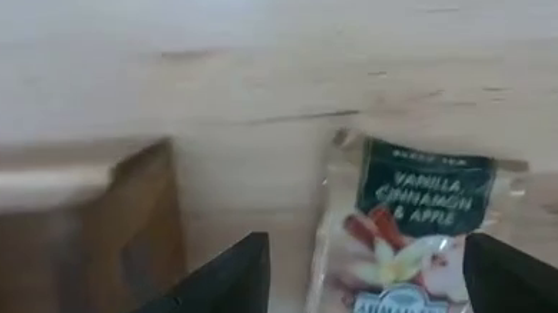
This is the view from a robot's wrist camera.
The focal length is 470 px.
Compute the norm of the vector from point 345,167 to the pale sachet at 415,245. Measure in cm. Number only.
3.5

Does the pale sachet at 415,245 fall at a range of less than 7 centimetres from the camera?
No

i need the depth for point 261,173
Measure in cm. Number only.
15.6

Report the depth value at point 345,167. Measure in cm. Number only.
15.3

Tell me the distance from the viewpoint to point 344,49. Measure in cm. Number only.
14.6

